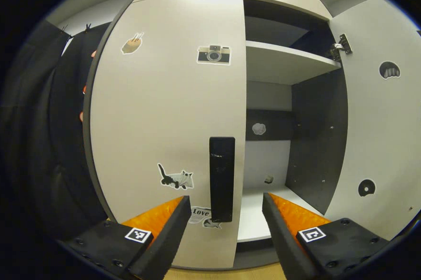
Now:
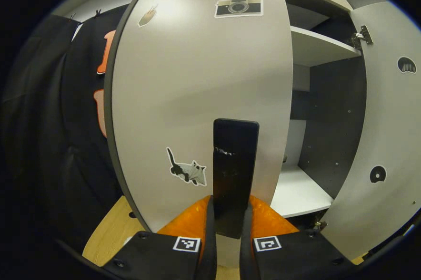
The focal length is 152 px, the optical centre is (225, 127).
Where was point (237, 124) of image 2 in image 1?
[212, 143]
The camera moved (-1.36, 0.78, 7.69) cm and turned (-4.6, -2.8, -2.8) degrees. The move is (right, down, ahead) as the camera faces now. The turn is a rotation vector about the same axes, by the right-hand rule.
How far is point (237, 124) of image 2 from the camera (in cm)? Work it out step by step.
Match in image 1: (212, 143)
Lens distortion: small
Without the rotation = (212, 143) rotated by (4.6, 2.8, 2.8) degrees = (219, 130)
Shift in x = 219 - 237 = -18 px
Pixels from centre = 219 - 225 = -6 px
Depth = (focal length · move right - pixels from centre · move ahead) / shift = (152 · (-1.36) - (-6) · 7.69) / (-18) = (-206.72 - (-46.14)) / (-18) = -160.58 / (-18) = 8.9 cm
